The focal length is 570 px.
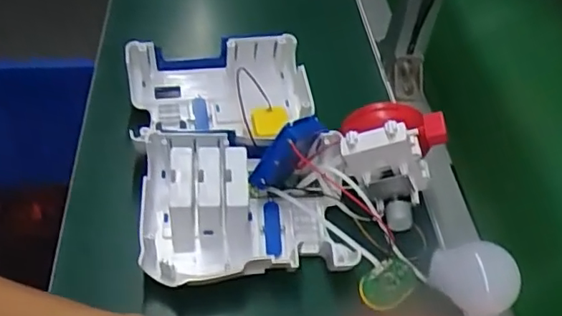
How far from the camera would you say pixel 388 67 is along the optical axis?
0.68 m

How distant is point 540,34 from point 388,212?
1.881 feet

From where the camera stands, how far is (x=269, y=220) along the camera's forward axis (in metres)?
0.54

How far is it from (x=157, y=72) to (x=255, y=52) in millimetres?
109

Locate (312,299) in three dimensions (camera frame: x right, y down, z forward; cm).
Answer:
(2.8, 12.4, 49.9)

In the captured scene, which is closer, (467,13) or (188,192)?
(188,192)

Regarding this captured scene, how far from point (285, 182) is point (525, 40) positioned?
589mm

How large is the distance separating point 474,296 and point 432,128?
5.67 inches

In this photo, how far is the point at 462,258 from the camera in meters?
0.48

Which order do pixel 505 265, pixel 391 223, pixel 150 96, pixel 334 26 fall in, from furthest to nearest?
pixel 334 26 > pixel 150 96 > pixel 391 223 > pixel 505 265

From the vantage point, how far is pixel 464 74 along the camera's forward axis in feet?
3.16

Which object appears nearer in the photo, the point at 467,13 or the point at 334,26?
the point at 467,13

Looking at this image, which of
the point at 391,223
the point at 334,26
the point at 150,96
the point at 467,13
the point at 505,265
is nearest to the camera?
the point at 505,265

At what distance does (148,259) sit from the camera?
0.46 m

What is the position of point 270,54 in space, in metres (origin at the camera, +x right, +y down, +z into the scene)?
(-0.011, -0.113, 0.619)

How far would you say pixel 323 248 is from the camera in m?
0.50

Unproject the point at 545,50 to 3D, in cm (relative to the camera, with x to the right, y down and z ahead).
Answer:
(42.9, -17.4, 91.9)

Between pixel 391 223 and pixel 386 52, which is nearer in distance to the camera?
pixel 391 223

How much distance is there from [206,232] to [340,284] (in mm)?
127

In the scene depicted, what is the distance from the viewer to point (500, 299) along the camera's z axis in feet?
1.52

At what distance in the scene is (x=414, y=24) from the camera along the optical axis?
62.7 cm

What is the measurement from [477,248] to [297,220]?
0.16 metres

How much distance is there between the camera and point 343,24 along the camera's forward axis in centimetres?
122.2
